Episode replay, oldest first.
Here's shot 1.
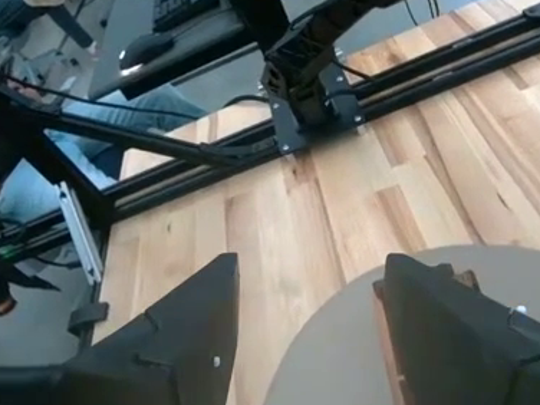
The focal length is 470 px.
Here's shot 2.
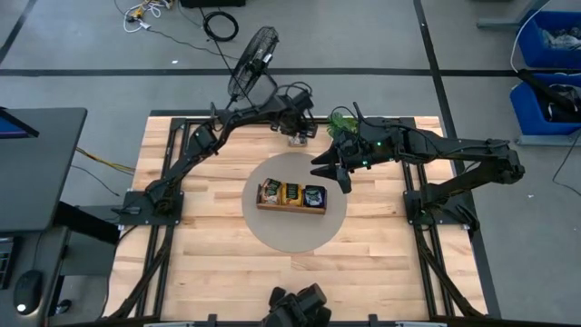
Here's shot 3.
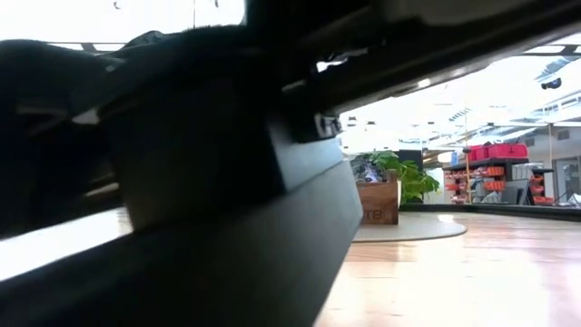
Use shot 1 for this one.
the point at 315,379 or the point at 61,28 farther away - The point at 61,28.
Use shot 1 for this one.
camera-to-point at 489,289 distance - 0.433 m.
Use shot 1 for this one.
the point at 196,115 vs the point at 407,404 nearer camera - The point at 407,404.
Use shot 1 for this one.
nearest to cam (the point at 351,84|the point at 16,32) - The point at 351,84.
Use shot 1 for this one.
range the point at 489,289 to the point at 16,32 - 3.761 m.
